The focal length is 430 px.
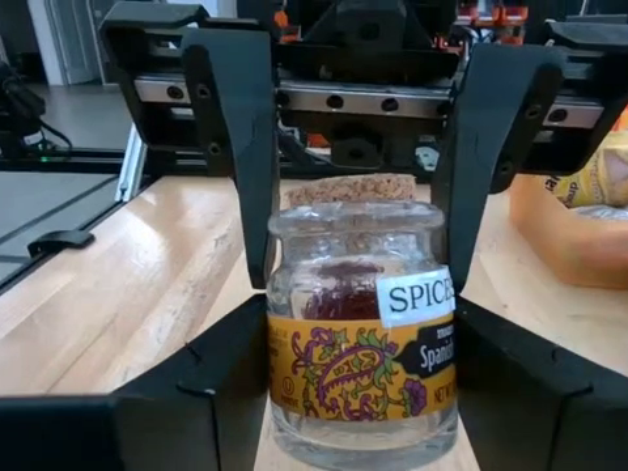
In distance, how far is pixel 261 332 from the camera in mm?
86

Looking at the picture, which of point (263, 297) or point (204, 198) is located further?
point (204, 198)

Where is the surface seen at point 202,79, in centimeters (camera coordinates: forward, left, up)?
(14.1, 3.7, 5.2)

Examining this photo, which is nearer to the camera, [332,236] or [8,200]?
[332,236]

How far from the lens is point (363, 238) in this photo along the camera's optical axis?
0.085 meters

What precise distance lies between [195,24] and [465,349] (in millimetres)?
135

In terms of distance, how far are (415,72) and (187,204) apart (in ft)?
1.441

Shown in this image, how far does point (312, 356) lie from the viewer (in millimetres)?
82

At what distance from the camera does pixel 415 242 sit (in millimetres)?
87

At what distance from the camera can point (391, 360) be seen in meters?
0.080

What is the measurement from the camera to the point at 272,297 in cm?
9.0

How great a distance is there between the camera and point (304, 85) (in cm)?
15.8

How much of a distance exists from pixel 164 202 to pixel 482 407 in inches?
20.96

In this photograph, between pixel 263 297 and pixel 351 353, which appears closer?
pixel 351 353

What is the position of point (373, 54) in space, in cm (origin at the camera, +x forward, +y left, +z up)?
(15.1, -2.1, 6.5)

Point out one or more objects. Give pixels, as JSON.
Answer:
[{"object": "glass spice jar", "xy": [360, 343]}]

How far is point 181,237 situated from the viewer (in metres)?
0.458
